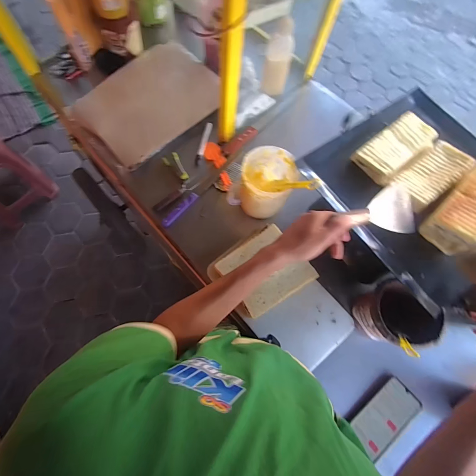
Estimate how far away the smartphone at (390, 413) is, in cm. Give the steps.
Edges: (408, 389), (360, 442)
True span across the line of sight ≈ 14.6 cm
Span in the image = √((408 - 360)² + (442 - 389)²) = 72 px
Focal length ≈ 270 px
Distance = focal length × true span / span in the image = 270 × 14.6 / 72 = 54.8 cm
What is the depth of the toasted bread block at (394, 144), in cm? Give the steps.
Edges: (366, 174), (426, 122)
True span across the line of sight ≈ 17.4 cm
Span in the image = √((426 - 366)² + (174 - 122)²) = 79 px
Distance = focal length × true span / span in the image = 270 × 17.4 / 79 = 59.5 cm
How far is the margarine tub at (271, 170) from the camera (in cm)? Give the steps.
Edges: (267, 145), (267, 218)
True span across the line of sight ≈ 17.9 cm
Span in the image = 218 - 145 = 73 px
Distance = focal length × true span / span in the image = 270 × 17.9 / 73 = 66.2 cm
